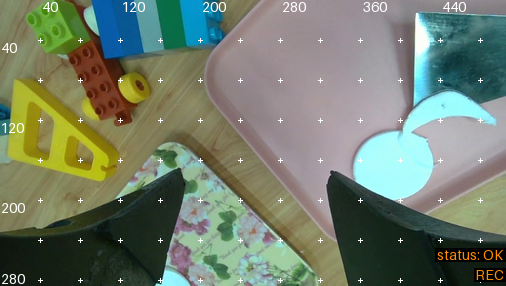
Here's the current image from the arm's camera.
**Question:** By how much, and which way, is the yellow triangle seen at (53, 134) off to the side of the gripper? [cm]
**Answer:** 21.5 centimetres left

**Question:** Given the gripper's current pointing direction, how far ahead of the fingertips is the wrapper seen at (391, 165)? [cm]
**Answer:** Around 4.4 centimetres

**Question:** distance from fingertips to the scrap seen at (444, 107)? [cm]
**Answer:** Around 15.4 centimetres

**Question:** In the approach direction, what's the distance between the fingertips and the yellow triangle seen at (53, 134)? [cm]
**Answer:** Around 9.8 centimetres

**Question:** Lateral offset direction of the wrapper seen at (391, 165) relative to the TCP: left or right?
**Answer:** Right

